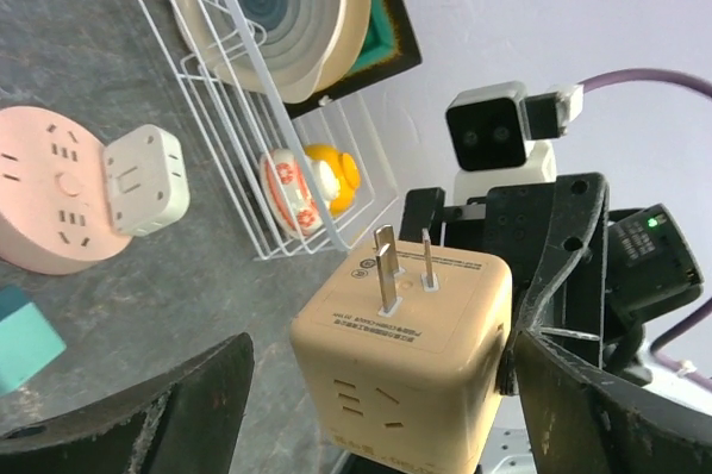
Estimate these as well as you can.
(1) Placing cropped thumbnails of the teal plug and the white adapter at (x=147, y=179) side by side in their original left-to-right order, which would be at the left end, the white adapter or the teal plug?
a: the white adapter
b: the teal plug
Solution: b
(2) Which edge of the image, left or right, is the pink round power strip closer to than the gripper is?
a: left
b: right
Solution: a
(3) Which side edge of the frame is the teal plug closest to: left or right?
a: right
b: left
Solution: b
